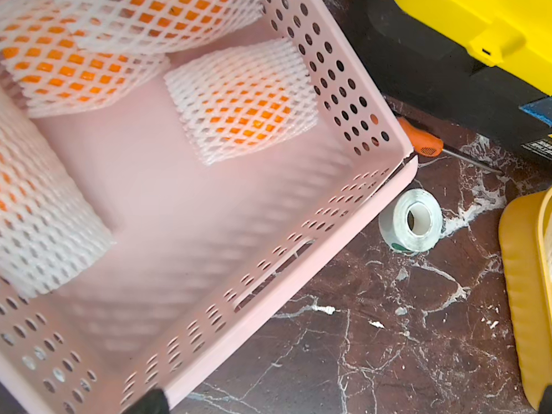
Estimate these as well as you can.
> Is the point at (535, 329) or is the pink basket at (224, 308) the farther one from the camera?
point at (535, 329)
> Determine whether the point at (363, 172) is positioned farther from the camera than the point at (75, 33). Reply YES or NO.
YES
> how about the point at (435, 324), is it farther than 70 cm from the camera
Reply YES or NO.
NO
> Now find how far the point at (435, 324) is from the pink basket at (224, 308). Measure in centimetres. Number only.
21.3
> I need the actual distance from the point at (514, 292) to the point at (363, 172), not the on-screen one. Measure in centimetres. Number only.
21.1
